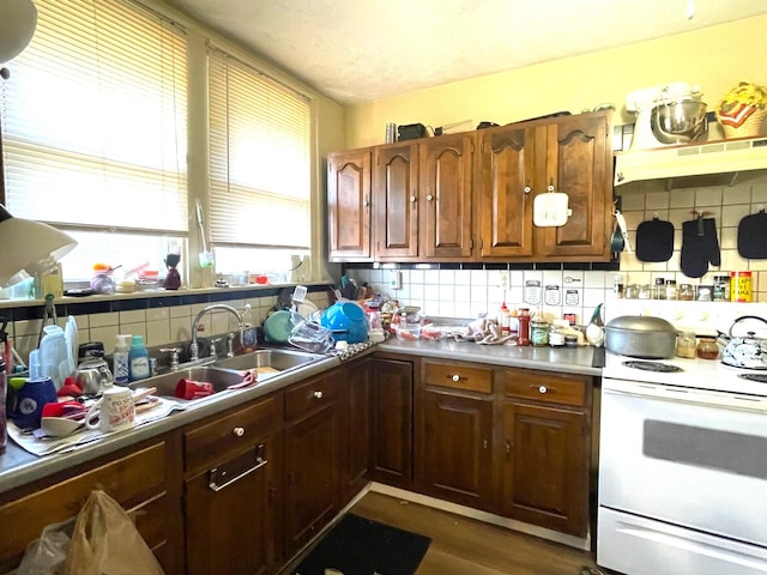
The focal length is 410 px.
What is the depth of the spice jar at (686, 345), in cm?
200.4
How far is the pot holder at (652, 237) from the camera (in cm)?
218.9
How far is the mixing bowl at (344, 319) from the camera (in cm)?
228.3
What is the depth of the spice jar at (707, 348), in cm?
196.3
